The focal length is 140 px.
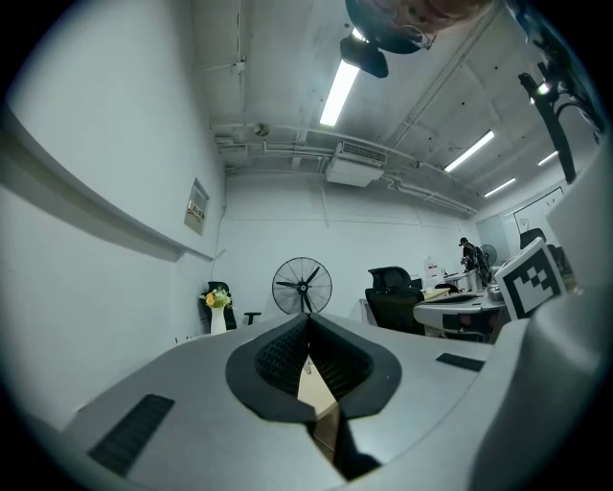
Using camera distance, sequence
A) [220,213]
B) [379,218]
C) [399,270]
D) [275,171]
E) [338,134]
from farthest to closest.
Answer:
[379,218] → [275,171] → [220,213] → [338,134] → [399,270]

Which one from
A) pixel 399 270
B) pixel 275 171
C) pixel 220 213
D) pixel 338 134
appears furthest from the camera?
pixel 275 171

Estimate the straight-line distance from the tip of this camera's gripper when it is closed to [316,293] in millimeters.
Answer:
1944

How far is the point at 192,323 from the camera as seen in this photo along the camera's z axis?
4.112 ft

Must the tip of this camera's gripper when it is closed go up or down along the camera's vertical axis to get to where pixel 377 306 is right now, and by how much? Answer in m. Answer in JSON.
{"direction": "down", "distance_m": 0.472}

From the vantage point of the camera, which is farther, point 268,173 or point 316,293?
point 268,173

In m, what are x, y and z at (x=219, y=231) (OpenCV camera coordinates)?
(-1.407, -0.165, 2.173)

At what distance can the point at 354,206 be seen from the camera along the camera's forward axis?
9.624ft

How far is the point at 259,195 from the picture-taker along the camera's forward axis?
2532mm

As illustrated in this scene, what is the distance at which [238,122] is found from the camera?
153.3cm

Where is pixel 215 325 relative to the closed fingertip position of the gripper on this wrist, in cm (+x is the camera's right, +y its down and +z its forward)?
(-53.9, 44.7, 59.7)

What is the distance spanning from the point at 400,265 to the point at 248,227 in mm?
3142

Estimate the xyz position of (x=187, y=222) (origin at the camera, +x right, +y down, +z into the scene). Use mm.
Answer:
(-1280, -213, 1304)

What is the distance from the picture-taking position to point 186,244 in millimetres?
1238

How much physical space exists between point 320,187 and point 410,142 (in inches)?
91.46

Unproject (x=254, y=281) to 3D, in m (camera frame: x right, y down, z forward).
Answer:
(-0.786, 0.615, 2.114)

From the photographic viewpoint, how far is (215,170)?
190.3 cm

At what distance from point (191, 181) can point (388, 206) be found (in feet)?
12.39

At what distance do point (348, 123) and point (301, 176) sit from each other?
53.56 inches

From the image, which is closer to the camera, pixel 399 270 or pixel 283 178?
pixel 399 270

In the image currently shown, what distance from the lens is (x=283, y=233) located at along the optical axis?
2441 mm

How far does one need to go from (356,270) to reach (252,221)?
2055 mm

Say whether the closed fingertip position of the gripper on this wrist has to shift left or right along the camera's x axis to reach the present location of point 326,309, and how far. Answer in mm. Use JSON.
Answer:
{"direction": "right", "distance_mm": 332}

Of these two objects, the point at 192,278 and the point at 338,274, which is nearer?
the point at 192,278

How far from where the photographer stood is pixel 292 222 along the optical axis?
253.0 cm

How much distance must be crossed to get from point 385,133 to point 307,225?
239.3cm

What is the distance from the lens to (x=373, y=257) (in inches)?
105.34
